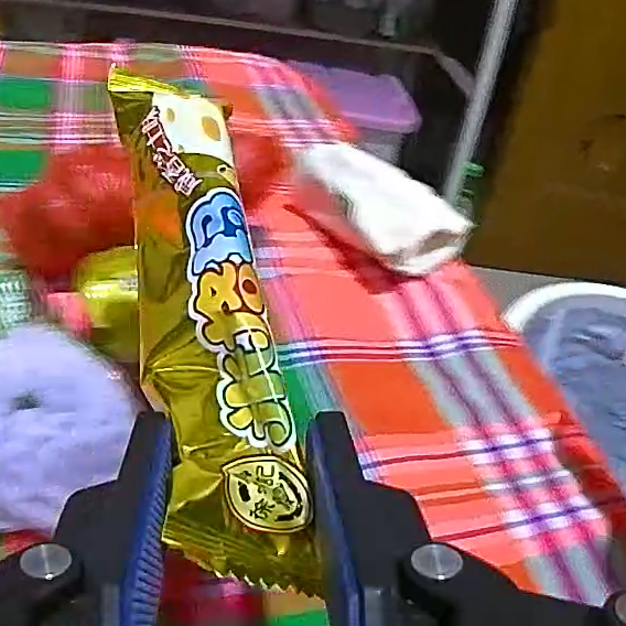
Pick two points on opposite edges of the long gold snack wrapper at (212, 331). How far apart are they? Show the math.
Actual size ~ 2.7 cm
Edge pixels: (138, 343), (271, 323)
Size in pixels = sqrt((271 - 138)**2 + (343 - 323)**2) = 134 px
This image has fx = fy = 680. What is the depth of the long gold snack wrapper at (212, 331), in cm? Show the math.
Distance from the camera = focal length * actual size / size in pixels = 680 * 2.7 / 134 = 13.7 cm
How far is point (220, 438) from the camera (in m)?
0.119
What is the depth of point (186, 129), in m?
0.153
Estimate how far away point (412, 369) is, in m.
0.284
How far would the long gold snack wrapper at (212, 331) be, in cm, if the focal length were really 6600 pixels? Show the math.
Distance from the camera = focal length * actual size / size in pixels = 6600 * 2.7 / 134 = 133.0 cm
